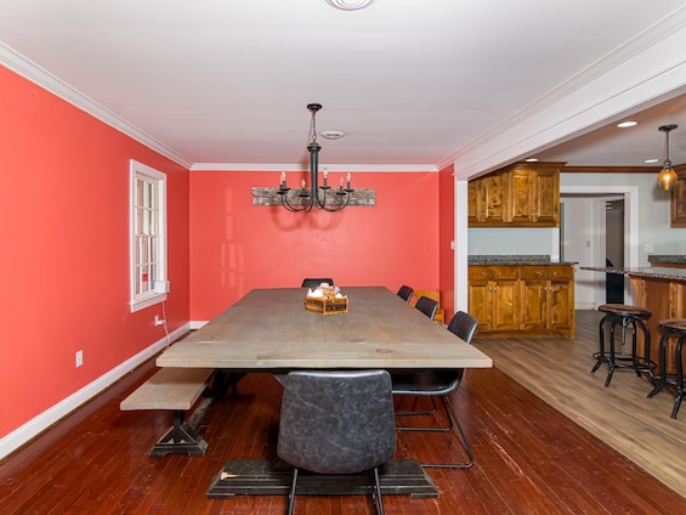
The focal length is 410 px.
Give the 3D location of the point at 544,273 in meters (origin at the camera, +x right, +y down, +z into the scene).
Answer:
(2.44, 0.20, 5.12)

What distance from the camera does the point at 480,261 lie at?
5677mm

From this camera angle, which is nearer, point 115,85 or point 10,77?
point 10,77

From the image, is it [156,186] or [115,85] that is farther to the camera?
[156,186]

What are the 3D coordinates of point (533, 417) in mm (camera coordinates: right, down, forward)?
(1314, 1104, 2915)

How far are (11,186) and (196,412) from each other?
1764 mm

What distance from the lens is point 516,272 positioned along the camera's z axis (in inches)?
200

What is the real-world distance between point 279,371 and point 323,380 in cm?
47

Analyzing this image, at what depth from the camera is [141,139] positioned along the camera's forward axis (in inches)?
157

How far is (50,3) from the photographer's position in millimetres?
1807

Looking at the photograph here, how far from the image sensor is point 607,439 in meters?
2.61

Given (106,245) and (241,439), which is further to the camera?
(106,245)

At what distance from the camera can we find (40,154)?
2.57m

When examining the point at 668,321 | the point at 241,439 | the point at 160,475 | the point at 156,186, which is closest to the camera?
the point at 160,475

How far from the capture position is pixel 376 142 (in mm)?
4393

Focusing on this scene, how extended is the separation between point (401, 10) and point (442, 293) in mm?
4207

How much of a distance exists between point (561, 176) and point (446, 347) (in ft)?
16.5

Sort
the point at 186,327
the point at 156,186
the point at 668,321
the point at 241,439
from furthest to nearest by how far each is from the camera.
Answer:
the point at 186,327
the point at 156,186
the point at 668,321
the point at 241,439

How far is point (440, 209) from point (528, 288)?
59.2 inches

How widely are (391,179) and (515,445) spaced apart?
3.87 metres

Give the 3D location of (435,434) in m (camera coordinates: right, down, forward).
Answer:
(0.58, 1.12, 2.64)

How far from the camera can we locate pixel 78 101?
9.57 feet

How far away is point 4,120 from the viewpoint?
7.42ft
